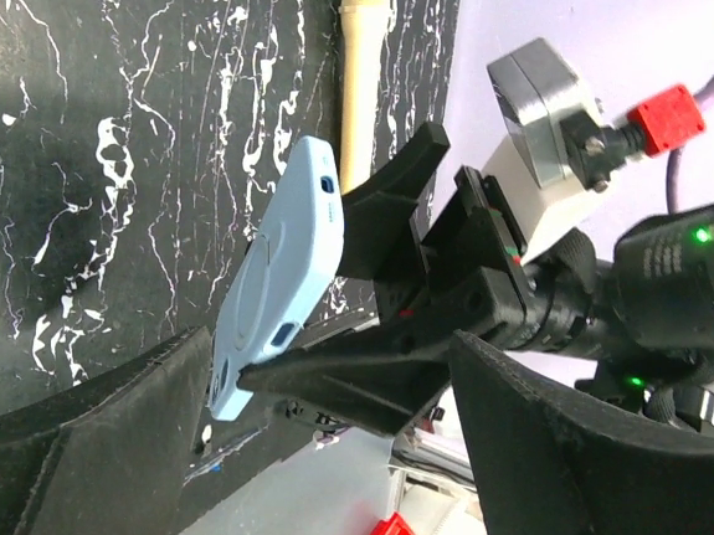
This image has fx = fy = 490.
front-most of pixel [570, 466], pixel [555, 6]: Pixel [570, 466].
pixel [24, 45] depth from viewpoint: 9.6 in.
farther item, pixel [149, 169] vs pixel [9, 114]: Pixel [149, 169].
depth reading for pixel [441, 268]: 9.1 in.
